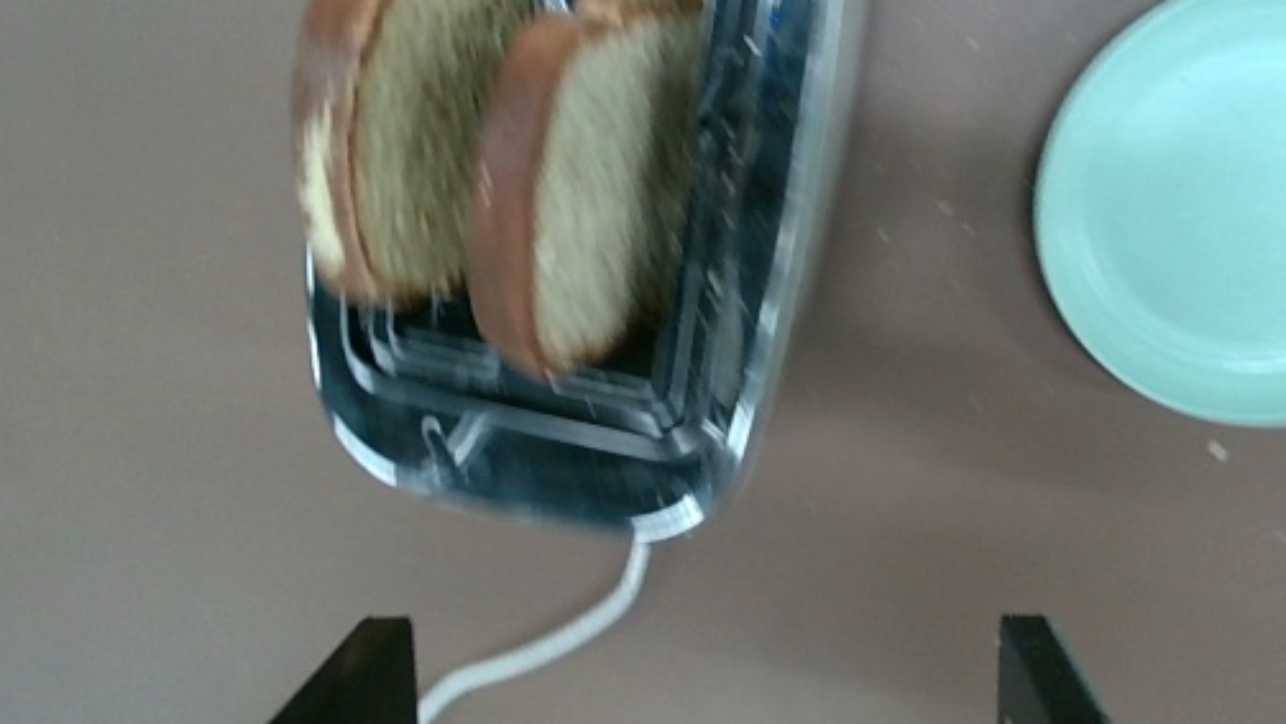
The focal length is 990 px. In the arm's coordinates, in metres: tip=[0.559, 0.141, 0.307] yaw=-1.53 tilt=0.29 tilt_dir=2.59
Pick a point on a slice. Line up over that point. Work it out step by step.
Slice: at (415, 14)
Going straight down, the gripper lands at: (860, 179)
Offset right in the image ≈ -0.101 m
Offset up in the image ≈ 0.092 m
Image right, in the arm's axes = (cos(yaw), sin(yaw)) = (cos(-1.53), sin(-1.53)) = (0.041, -0.999)
Image up, in the arm's axes = (-sin(yaw), cos(yaw)) = (0.999, 0.041)
Move = offset right · image right + offset up · image up = -0.101 · (0.041, -0.999) + 0.092 · (0.999, 0.041) = (0.088, 0.105) m
New position = tip + move = (0.559, 0.141) + (0.088, 0.105) = (0.647, 0.246) m
Distance to move = √(0.088² + 0.105²) = 0.137 m
Lined up to begin with (within 0.02 m)? 0.137 ≥ 0.02, so no
